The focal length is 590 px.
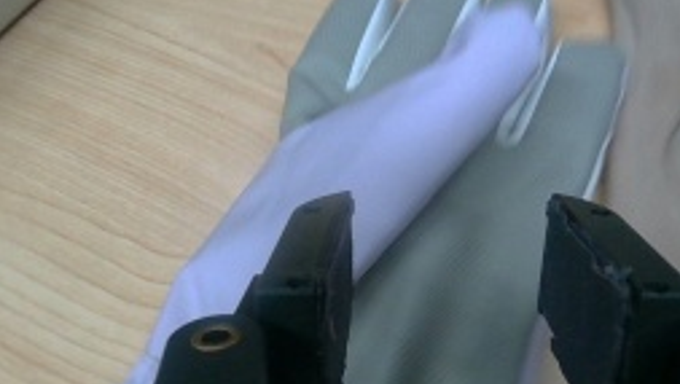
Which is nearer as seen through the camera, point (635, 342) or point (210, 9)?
point (635, 342)

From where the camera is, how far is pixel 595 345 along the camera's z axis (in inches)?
3.04

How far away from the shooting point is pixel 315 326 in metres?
0.073

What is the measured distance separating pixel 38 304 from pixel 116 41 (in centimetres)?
12.4

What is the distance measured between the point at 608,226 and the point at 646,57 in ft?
0.477

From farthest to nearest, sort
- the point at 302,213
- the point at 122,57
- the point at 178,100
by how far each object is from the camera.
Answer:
the point at 122,57 > the point at 178,100 > the point at 302,213

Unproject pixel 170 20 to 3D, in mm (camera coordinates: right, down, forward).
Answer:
(-75, -77, 273)

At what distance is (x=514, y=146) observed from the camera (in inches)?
7.22

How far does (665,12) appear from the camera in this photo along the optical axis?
0.676 ft

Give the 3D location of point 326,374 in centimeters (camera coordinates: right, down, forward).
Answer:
(-0.2, 2.4, 7.5)

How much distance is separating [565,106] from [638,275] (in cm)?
13.2

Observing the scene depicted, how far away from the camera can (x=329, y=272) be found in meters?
0.078

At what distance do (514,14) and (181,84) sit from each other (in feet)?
0.471

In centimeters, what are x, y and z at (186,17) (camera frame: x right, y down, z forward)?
(-6.8, -7.8, 27.2)

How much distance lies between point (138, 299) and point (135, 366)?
0.081ft

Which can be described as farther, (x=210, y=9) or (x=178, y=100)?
(x=210, y=9)

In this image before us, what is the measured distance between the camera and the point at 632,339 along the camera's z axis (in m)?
0.069

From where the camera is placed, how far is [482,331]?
0.506 feet

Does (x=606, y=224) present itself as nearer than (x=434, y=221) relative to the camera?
Yes

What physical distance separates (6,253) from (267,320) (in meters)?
0.180

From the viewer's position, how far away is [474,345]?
0.153m

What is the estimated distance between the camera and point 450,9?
0.218 metres

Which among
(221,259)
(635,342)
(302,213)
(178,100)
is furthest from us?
(178,100)
